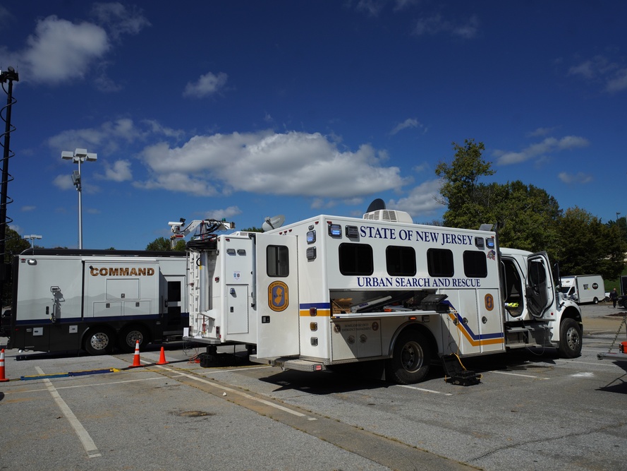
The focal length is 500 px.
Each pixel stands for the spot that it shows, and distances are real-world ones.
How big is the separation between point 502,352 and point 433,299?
2.58m

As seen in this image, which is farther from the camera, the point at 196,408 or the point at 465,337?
the point at 465,337

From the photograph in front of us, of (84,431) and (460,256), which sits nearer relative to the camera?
(84,431)

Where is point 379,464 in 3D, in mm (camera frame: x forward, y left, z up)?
(4866, -642, -2245)

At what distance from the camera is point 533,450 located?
5248 mm

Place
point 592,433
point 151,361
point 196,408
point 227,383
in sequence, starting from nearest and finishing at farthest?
point 592,433 → point 196,408 → point 227,383 → point 151,361

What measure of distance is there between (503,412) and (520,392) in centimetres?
164

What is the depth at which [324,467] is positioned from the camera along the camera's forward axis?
4.81 m

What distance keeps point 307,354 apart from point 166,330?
9.14 meters

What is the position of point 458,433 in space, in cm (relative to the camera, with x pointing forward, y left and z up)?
(590, -172, -235)

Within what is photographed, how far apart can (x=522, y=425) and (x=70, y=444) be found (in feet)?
17.8

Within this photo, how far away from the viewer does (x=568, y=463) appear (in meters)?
4.86

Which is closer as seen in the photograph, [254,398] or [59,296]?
[254,398]

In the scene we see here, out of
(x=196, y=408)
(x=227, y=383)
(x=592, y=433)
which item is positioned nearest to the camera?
(x=592, y=433)

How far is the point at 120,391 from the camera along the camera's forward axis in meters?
9.10

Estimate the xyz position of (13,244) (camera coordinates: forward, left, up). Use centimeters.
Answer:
(6034, 3644, -112)

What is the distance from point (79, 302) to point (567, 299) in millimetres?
13522

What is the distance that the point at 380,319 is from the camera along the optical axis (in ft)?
28.7

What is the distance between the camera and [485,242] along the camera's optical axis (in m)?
10.8

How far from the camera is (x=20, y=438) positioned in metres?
6.04

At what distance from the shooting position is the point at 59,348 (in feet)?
48.1

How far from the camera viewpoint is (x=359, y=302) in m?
8.95

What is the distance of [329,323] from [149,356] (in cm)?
849
